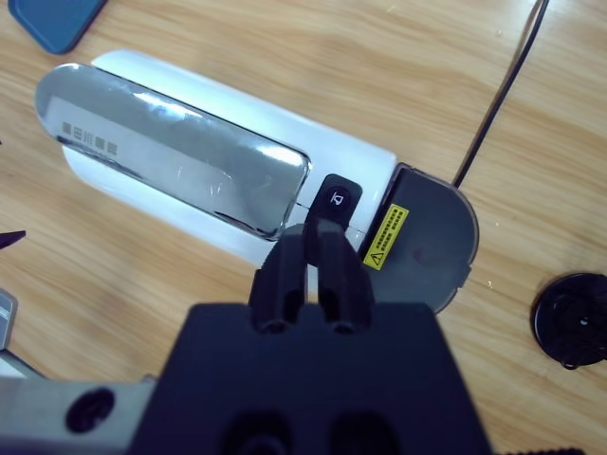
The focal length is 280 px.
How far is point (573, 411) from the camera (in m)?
0.33
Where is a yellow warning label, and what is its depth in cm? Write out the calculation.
Pixel: (386, 236)
Edge pixels: (370, 267), (401, 206)
Size in the image = sqrt((401 - 370)^2 + (267 - 206)^2) = 68 px
Actual size: about 4.5 cm
Distance from the camera = focal length * actual size / size in the image = 280 * 4.5 / 68 = 18.5 cm
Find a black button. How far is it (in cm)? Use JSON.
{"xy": [338, 200], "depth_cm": 14.0}
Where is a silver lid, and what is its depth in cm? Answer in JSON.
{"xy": [181, 157], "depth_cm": 15.1}
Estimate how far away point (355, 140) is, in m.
0.16
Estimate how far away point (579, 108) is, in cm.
31.0
